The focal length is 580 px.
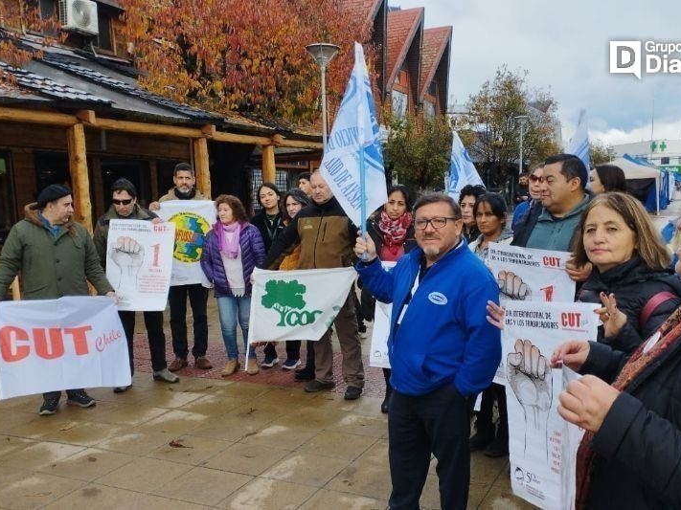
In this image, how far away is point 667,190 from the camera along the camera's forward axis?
101ft

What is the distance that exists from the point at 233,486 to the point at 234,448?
61cm

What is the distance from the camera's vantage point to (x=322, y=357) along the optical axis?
5646 mm

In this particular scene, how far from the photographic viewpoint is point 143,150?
47.2 ft

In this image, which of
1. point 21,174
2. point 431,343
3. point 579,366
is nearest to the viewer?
point 579,366

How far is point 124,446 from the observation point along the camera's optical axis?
14.4 ft

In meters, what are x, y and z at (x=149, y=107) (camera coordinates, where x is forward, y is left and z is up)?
(10.66, 3.50, 2.71)

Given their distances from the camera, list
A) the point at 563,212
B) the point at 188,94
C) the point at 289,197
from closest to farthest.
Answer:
1. the point at 563,212
2. the point at 289,197
3. the point at 188,94

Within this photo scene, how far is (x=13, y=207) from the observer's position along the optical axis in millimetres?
11972

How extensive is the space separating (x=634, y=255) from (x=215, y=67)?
1313 cm

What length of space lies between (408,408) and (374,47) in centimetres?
2205

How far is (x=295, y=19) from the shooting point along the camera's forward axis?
1476 cm

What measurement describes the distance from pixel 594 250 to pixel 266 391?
3.75 meters

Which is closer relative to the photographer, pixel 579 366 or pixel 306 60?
pixel 579 366

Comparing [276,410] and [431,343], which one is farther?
[276,410]

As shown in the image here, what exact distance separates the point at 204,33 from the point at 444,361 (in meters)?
12.9

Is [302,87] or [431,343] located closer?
[431,343]

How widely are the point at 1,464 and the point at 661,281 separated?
14.2 ft

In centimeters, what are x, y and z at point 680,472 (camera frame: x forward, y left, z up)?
(125, -74, -47)

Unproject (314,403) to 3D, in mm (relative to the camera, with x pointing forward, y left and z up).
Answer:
(5260, 235, -1347)

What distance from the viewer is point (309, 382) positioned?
5.68 m

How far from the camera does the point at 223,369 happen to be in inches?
248

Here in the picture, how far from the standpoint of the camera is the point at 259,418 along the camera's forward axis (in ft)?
16.0
